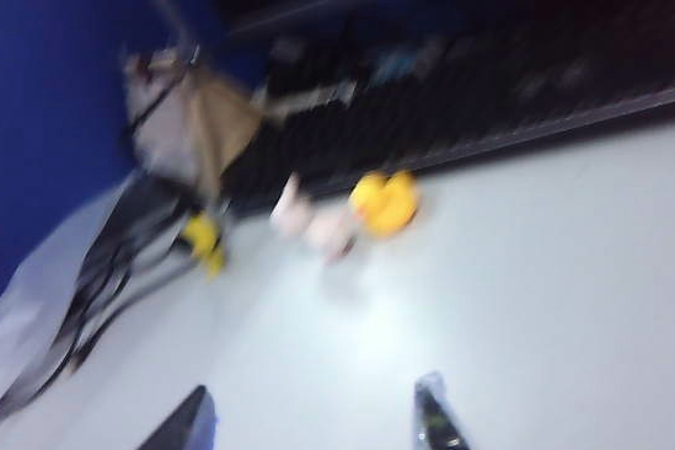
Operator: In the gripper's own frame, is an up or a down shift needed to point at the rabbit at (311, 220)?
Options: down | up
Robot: down
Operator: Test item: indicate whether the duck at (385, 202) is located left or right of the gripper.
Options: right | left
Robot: right
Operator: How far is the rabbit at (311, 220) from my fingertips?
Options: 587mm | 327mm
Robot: 327mm
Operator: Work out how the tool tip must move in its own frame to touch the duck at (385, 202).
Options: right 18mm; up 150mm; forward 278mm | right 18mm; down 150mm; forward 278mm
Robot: right 18mm; down 150mm; forward 278mm
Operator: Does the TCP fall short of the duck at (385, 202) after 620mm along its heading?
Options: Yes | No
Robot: No
